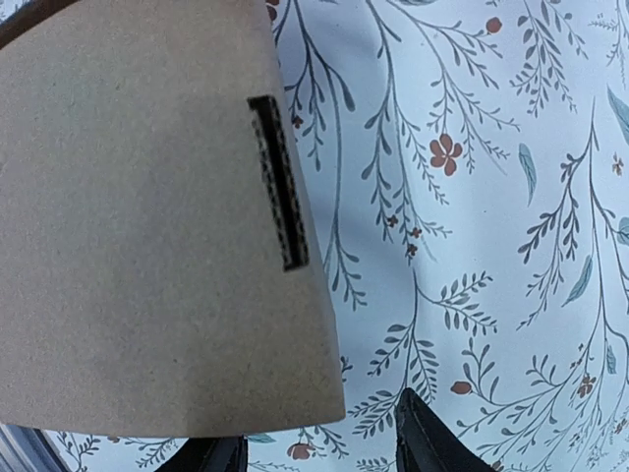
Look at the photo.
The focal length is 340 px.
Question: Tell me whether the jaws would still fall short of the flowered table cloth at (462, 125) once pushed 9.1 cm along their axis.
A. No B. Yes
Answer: A

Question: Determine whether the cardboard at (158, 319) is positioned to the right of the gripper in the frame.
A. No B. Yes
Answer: A

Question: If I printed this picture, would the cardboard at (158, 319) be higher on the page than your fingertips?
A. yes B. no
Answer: A

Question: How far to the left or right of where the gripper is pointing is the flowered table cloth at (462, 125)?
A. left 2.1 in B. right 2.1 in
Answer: B

